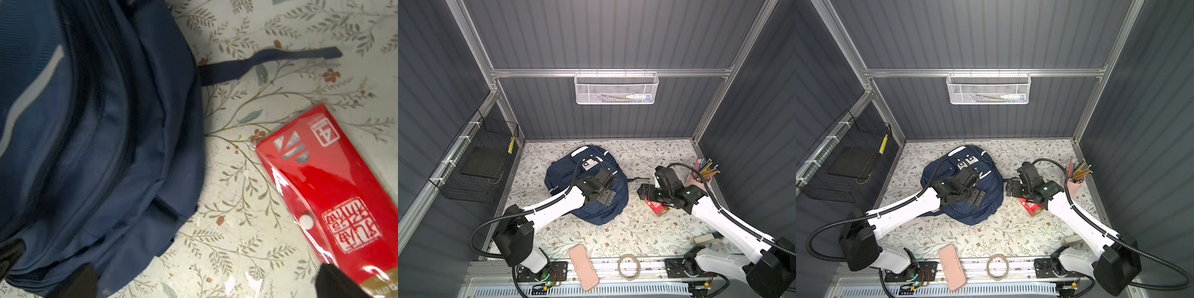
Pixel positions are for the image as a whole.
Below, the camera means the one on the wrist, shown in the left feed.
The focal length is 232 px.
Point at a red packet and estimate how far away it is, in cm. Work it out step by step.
Position in the image: (348, 193)
Opposite edges: (307, 239), (382, 186)
Span in pixels = √((382 - 307)² + (239 - 186)²) = 92 px
True span ≈ 7.8 cm
Distance = focal length × true span / span in pixels = 232 × 7.8 / 92 = 19.7 cm
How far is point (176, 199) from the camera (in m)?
0.238
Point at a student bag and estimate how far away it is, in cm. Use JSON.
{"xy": [33, 104], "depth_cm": 17.2}
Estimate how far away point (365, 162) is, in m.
0.214
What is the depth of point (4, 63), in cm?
20.1
